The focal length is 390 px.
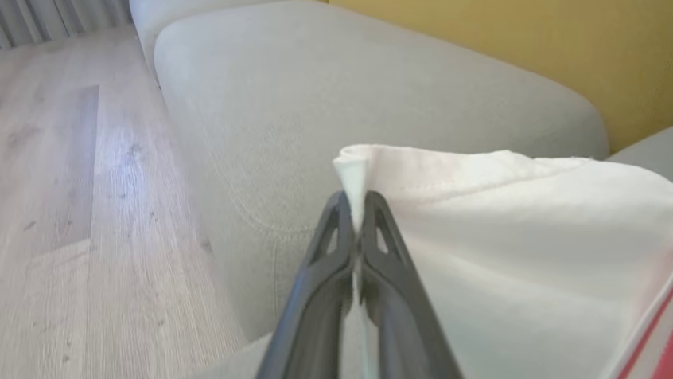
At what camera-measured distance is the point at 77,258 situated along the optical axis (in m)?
0.876

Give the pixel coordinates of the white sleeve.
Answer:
(531, 252)

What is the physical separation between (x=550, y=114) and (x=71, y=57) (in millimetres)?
2595

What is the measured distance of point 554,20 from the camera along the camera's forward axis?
60.4cm

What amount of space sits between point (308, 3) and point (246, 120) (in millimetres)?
784

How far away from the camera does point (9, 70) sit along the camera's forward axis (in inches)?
85.03

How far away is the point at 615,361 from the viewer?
184 mm

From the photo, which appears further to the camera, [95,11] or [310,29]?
[95,11]

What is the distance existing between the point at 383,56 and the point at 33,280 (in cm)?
85.6

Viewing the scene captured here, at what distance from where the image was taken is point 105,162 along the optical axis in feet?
3.994

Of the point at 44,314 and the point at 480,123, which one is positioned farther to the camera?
the point at 44,314

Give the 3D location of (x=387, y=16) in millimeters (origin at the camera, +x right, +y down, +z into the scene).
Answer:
(139, -471, 1029)

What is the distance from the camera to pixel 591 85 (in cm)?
58.2

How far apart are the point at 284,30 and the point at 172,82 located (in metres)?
0.271

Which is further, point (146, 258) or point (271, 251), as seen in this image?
point (146, 258)

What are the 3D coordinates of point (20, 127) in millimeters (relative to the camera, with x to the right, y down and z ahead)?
(-1209, -236, 1493)

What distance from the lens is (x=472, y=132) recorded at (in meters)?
0.473

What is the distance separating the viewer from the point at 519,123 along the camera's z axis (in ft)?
1.602
